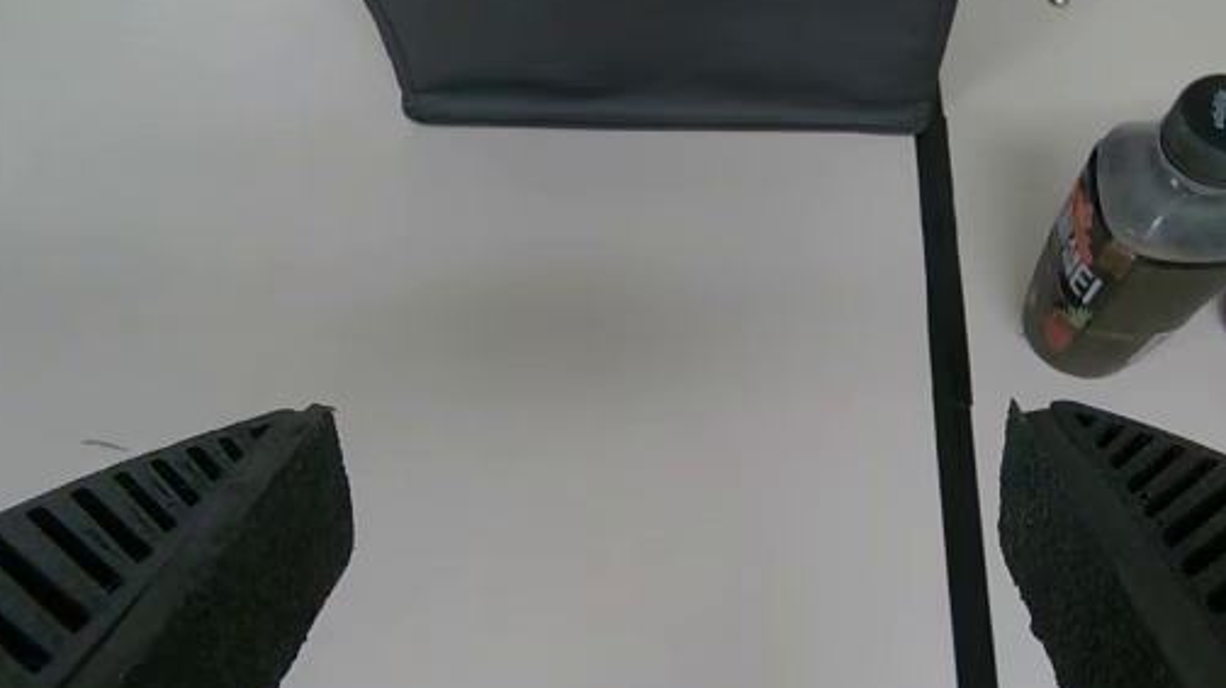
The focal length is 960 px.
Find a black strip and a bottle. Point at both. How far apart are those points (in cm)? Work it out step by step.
Black strip: pixel (940, 224), depth: about 52.1 cm
Bottle: pixel (1161, 224), depth: about 37.1 cm
Gap in the image plane: about 6.0 cm
Depth gap = 52.1 - 37.1 = 15.0 cm
Total distance = sqrt(gap in the image plane^2 + depth gap^2) = sqrt(6.0^2 + 15.0^2) = 16.2 cm
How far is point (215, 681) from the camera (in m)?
0.082
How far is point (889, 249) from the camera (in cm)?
51.4
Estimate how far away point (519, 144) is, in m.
0.539
